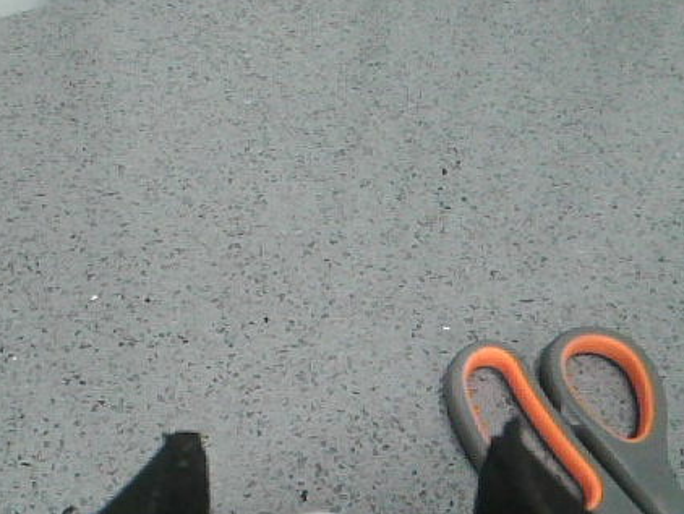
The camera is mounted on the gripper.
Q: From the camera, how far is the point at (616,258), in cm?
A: 34.3 cm
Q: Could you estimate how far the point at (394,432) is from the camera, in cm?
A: 27.7 cm
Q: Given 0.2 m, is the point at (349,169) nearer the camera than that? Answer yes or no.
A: no
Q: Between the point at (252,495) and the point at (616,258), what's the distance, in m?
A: 0.186 m
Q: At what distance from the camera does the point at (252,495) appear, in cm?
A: 25.8 cm
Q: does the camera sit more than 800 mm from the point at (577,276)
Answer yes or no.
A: no
